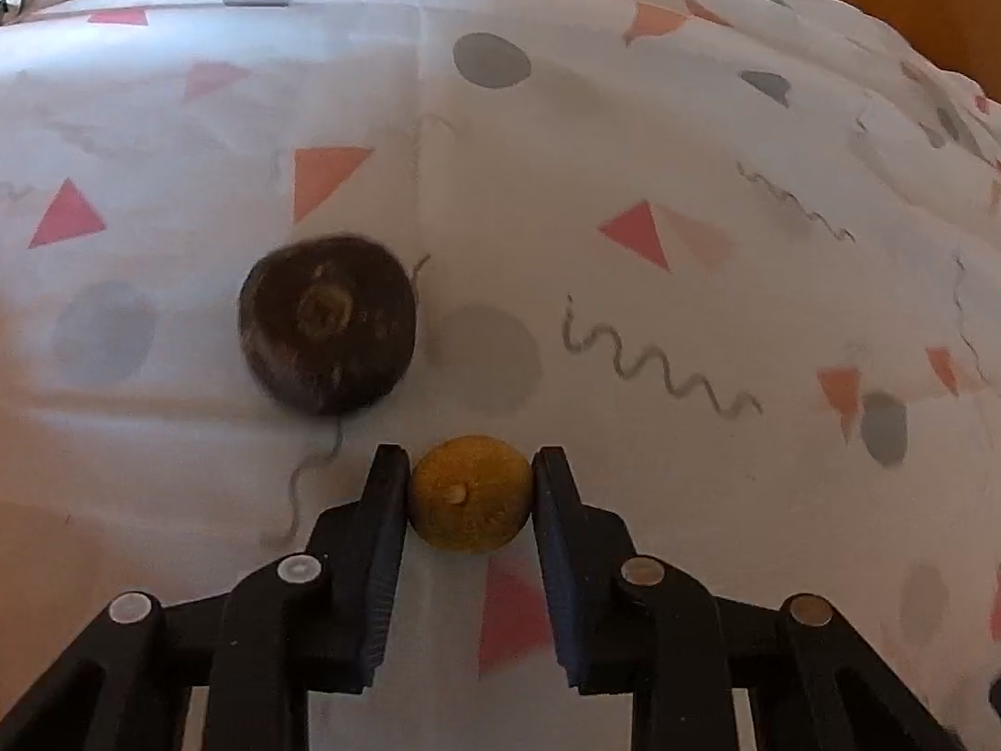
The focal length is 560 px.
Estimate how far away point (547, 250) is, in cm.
16.6
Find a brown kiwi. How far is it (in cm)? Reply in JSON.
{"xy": [473, 484], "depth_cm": 10.7}
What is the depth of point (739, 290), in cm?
17.5
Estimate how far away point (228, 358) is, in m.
0.129
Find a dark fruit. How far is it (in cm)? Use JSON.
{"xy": [326, 310], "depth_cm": 11.8}
